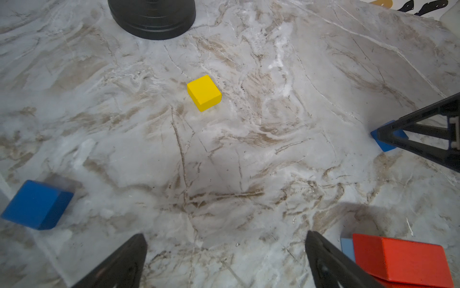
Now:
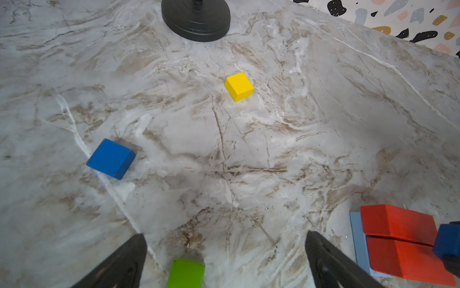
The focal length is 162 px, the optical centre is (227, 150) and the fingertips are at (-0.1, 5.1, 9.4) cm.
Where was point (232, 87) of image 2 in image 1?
[194, 95]
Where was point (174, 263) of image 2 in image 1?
out of view
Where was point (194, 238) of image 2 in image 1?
out of view
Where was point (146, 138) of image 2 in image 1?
[88, 170]
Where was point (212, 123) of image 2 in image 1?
[171, 142]
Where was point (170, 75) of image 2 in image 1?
[120, 86]
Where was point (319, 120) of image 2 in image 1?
[304, 125]
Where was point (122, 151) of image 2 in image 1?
[49, 192]
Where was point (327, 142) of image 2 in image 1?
[314, 151]
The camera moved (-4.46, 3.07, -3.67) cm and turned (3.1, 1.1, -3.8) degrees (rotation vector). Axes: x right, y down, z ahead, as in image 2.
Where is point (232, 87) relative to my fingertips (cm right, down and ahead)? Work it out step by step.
In image 1: (194, 95)
Lens distortion: small
With the camera's turn undone = (194, 95) rotated by (-3.1, -1.1, 3.8) degrees = (195, 102)
Parallax in x = 195 - 232 = -37 px
Pixels from centre = 195 - 227 = -32 px
Depth = (focal length × move right - pixels from centre × move ahead) / parallax = (162 × (-4.46) - (-32) × (-3.67)) / (-37) = (-722.52 - 117.44) / (-37) = -839.96 / (-37) = 22.7 cm
Right of the camera ≈ 0.7 cm
Down from the camera ≈ -8.3 cm
From the fingertips = (right, down, depth) - fingertips = (0.7, -8.3, 22.7) - (-0.1, 5.1, 9.4) = (0.8, -13.4, 13.3) cm
Between the fingers? no
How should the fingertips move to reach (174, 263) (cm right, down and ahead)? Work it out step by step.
In image 1: out of view, so can't triangulate
Depth ≈ 14.2 cm
Right of the camera ≈ -4.7 cm
Down from the camera ≈ 9.2 cm
From the fingertips = (right, down, depth) - fingertips = (-4.7, 9.2, 14.2) - (-0.1, 5.1, 9.4) = (-4.6, 4.1, 4.8) cm
Between the fingers? no
